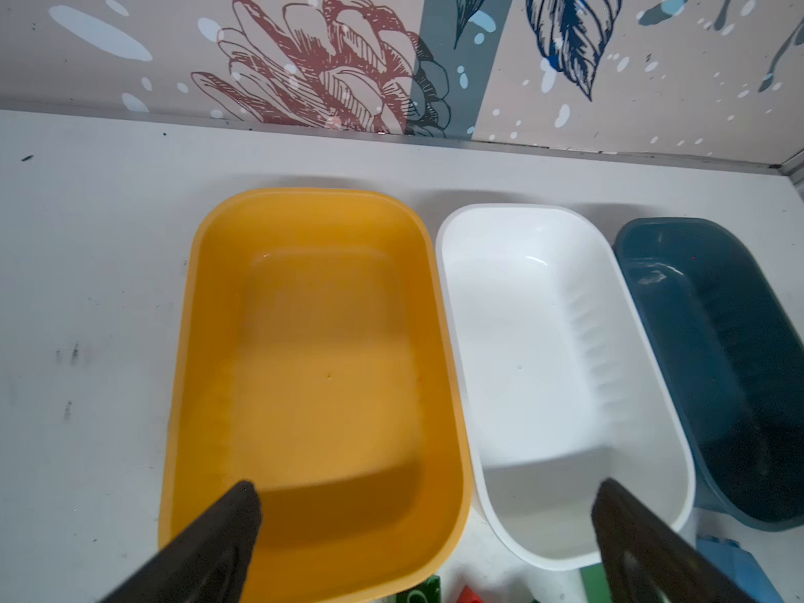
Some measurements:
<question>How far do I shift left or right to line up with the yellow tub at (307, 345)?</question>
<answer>That's 9.0 centimetres to the left.</answer>
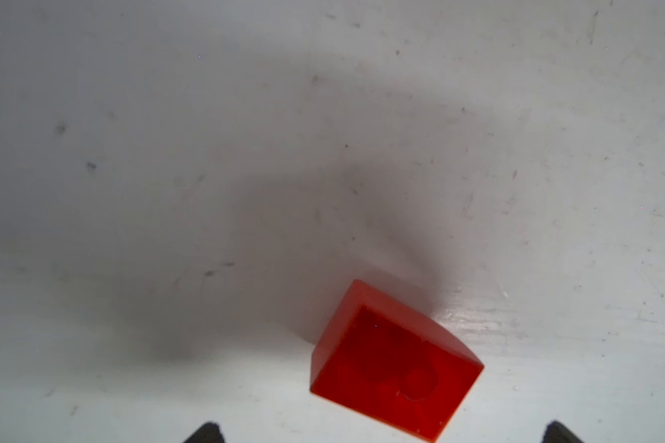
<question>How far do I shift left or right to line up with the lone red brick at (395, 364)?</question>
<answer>That's 0.6 centimetres to the right.</answer>
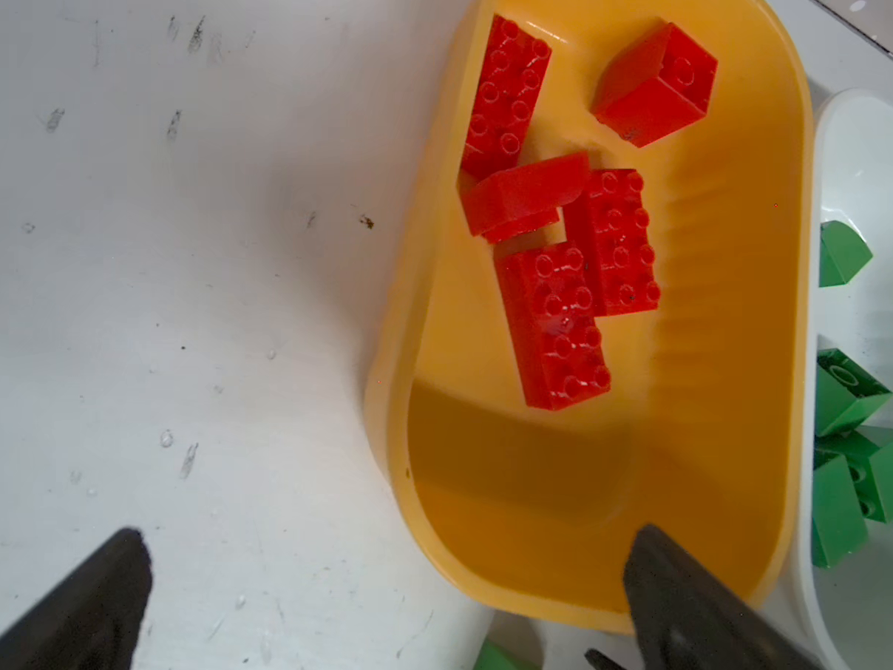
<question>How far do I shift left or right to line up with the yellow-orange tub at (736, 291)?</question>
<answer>That's 15.9 centimetres to the right.</answer>
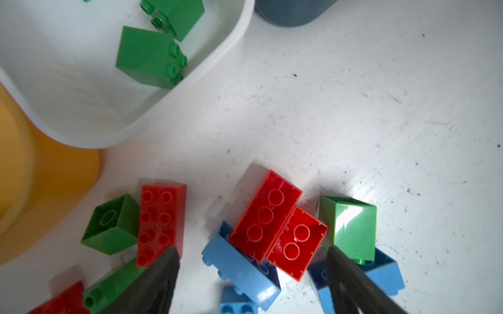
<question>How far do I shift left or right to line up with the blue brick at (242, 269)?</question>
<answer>That's 0.5 centimetres to the left.</answer>
